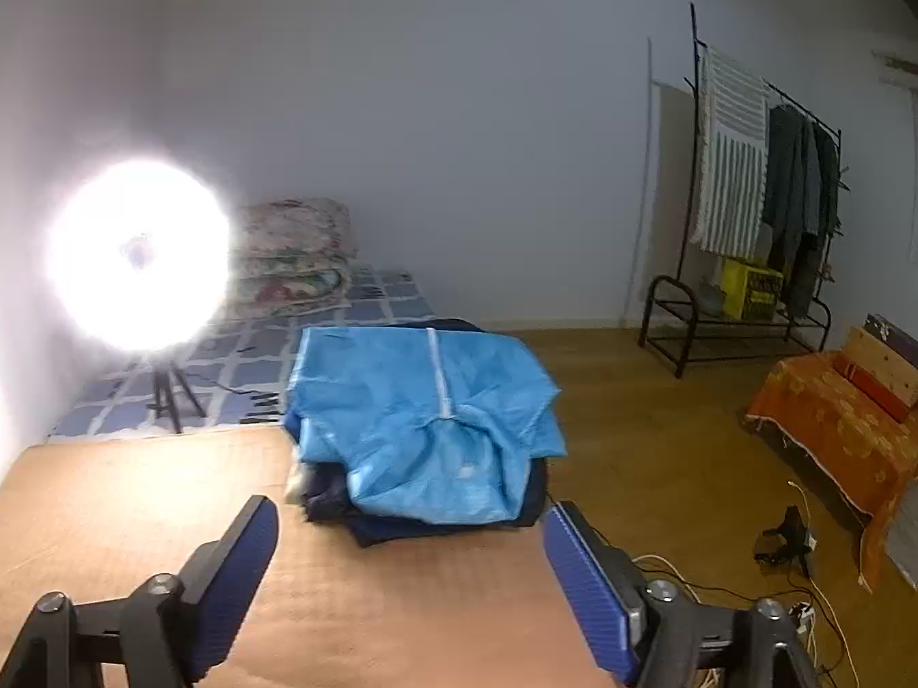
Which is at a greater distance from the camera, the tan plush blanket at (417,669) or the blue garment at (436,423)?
The blue garment.
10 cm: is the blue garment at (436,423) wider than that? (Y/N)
Y.
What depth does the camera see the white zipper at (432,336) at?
64.6 cm.
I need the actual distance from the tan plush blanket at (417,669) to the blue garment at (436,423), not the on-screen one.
29.1 cm.
